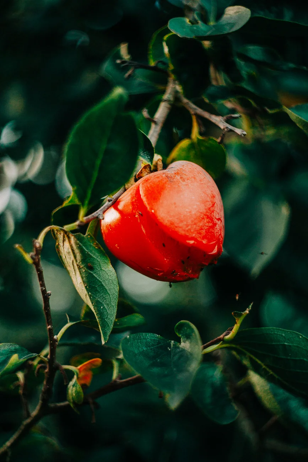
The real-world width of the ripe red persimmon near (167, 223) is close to 6 centimetres.
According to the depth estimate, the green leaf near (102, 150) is 19 centimetres from the camera.
